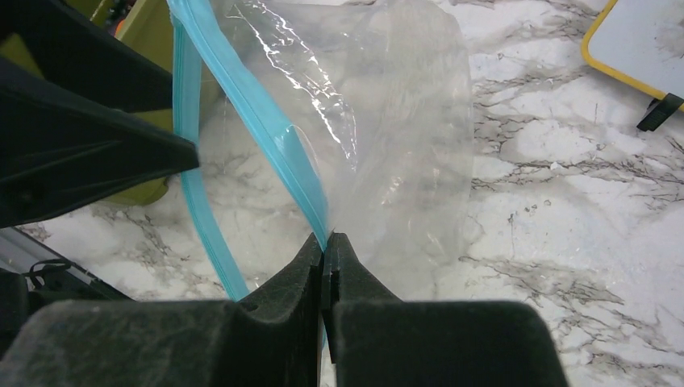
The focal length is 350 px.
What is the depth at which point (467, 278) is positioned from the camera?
33.5 centimetres

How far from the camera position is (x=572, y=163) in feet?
1.084

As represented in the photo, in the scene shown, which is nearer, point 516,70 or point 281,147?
point 281,147

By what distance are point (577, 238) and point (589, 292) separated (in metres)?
0.048

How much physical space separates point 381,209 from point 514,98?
0.589ft

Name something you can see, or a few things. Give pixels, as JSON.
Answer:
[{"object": "teal zipper", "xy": [267, 130]}]

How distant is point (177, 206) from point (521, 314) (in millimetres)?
490

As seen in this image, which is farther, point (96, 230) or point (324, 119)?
point (96, 230)

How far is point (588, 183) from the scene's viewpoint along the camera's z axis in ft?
1.058

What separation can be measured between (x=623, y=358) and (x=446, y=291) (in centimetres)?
14.8

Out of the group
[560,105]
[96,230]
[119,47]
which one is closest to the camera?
[119,47]

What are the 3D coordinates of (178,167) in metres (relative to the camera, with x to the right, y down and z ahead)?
(-0.083, -0.014, 0.174)

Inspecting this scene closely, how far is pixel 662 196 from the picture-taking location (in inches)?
11.90

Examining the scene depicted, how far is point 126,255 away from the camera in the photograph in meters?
0.469

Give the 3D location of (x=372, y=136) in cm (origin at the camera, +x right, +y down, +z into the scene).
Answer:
(3.1, -6.6, 38.8)

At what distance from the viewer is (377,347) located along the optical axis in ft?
0.103

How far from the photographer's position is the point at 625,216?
307 millimetres

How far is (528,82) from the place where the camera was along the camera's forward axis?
36.0cm
